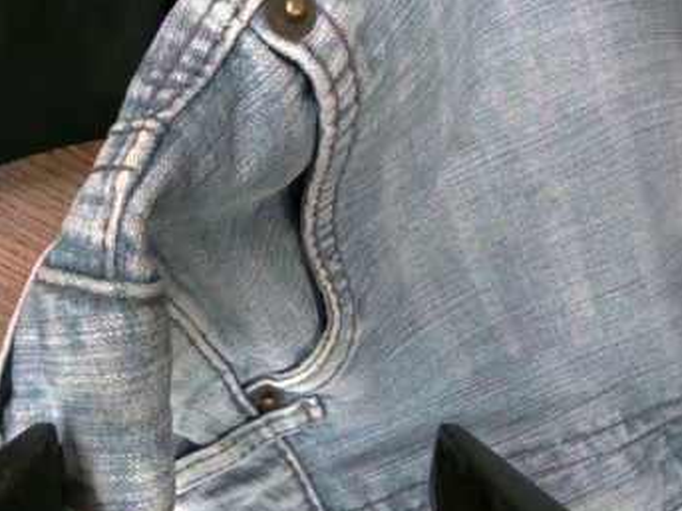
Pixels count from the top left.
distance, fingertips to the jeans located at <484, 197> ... 10.9 cm
